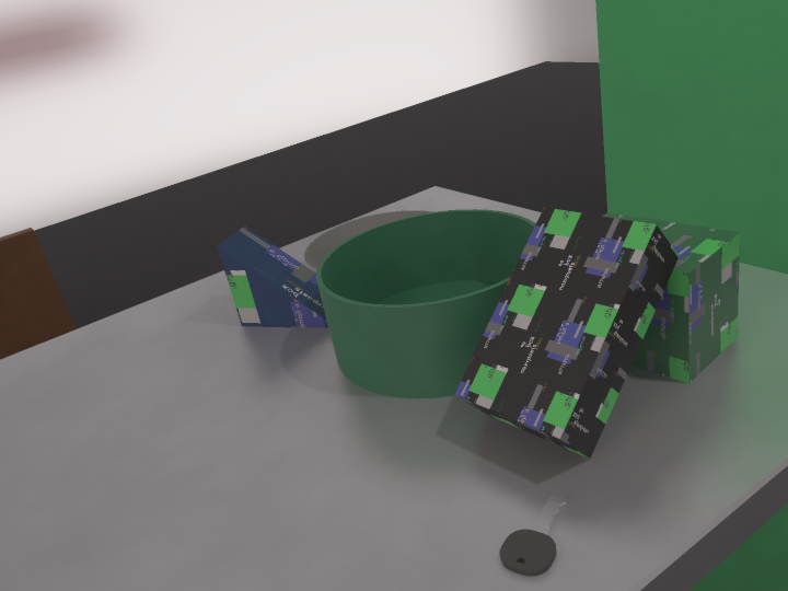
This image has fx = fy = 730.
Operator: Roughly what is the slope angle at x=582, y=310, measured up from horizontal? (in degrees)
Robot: Roughly 39 degrees
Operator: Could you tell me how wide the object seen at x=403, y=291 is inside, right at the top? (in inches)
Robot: Roughly 6.0 inches
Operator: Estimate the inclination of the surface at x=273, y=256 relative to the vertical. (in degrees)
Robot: Roughly 52 degrees
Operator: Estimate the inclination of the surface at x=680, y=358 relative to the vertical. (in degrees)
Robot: Roughly 0 degrees
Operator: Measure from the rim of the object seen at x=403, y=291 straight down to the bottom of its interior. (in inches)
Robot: Roughly 2.4 inches
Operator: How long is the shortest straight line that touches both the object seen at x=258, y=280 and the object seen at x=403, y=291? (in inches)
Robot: Roughly 0.3 inches
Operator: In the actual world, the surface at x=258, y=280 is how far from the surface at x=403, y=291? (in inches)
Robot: Roughly 4.6 inches
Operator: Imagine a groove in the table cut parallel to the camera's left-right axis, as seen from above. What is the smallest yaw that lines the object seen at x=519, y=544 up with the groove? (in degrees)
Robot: Roughly 56 degrees
